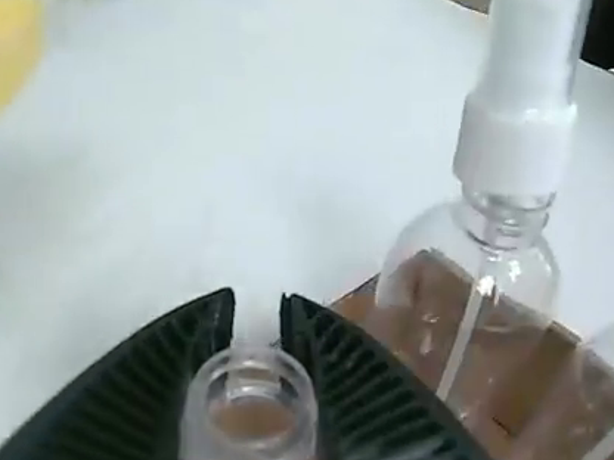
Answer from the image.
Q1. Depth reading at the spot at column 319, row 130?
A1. approx. 36.8 cm

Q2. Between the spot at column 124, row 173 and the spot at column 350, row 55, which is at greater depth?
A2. the spot at column 350, row 55

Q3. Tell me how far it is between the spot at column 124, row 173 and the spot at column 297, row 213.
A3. approx. 9.0 cm

